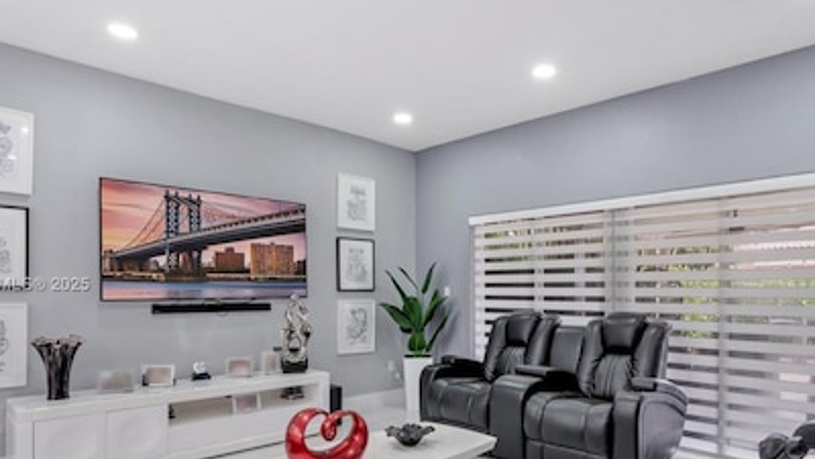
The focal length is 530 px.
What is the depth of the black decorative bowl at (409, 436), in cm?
275.1
